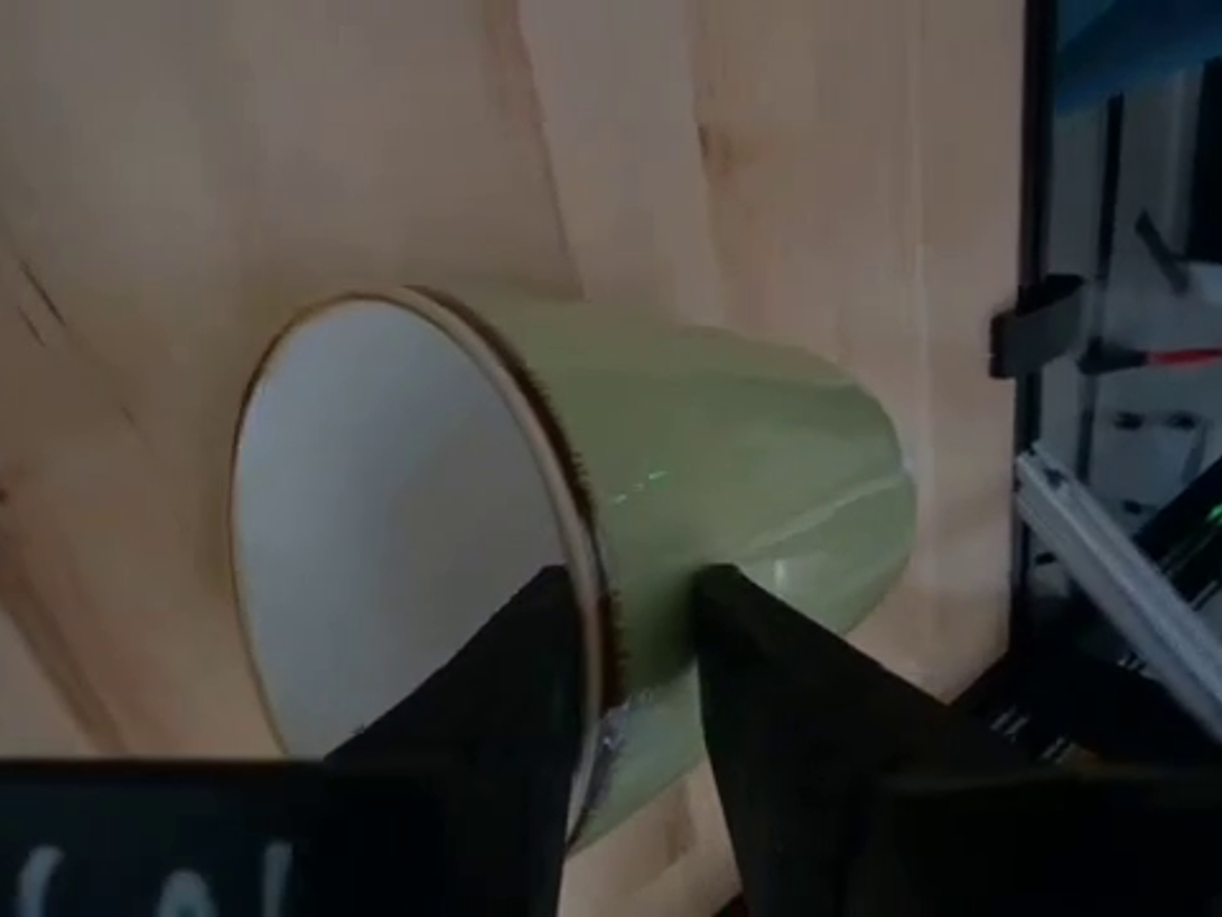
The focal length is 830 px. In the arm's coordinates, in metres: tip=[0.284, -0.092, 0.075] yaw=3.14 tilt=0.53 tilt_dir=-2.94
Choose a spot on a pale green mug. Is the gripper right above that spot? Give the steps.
Pale green mug: at (614, 485)
Spot straight below the gripper: (482, 508)
Offset right in the image ≈ -0.008 m (measured parallel to the ground, though from here the point appears right of the landing spot)
Offset up in the image ≈ 0.020 m
Image right, in the arm's axes = (cos(yaw), sin(yaw)) = (cos(3.14), sin(3.14)) = (-1.000, 0.002)
Image up, in the arm's axes = (-sin(yaw), cos(yaw)) = (-0.002, -1.000)
Move = offset right * image right + offset up * image up = -0.008 * (-1.000, 0.002) + 0.020 * (-0.002, -1.000) = (0.008, -0.020) m
Goal = tip + move = (0.284, -0.092) + (0.008, -0.020) = (0.292, -0.112) m
Length of the move = sqrt(0.008^2 + (-0.020)^2) = 0.022 m
Lined up (within 0.02 m)? 0.022 >= 0.02, so no
